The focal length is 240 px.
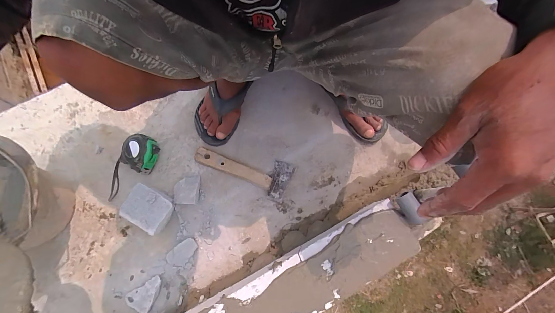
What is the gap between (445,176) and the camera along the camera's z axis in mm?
515

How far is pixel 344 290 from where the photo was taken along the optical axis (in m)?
0.386

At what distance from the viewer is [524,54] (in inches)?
6.64

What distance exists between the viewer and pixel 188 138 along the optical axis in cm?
59.7

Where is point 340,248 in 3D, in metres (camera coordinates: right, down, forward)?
(0.106, 0.154, 0.402)

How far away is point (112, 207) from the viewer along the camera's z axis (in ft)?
1.806

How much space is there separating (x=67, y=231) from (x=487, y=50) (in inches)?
30.63

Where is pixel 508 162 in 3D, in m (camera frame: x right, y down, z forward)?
(0.156, 0.004, 0.162)

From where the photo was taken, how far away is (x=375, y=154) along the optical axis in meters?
0.589

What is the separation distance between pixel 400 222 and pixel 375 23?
0.319m

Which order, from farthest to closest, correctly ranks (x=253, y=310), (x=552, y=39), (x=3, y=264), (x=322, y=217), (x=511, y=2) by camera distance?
1. (x=322, y=217)
2. (x=253, y=310)
3. (x=3, y=264)
4. (x=511, y=2)
5. (x=552, y=39)

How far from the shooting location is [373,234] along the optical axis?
410 mm

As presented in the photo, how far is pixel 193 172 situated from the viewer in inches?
22.73

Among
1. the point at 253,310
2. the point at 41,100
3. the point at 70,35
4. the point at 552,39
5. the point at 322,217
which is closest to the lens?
the point at 552,39

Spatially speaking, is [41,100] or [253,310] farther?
[41,100]

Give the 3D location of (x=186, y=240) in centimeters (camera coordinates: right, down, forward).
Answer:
(-19.7, 18.3, 52.3)

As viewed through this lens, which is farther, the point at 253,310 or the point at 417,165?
the point at 253,310

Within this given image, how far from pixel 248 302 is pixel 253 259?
13.2 cm

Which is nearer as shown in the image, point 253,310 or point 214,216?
point 253,310

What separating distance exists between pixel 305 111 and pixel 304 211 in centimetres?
25.0

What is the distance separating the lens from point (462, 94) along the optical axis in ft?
0.637

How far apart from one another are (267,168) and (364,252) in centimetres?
27.8

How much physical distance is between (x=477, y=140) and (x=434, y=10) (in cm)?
13.4
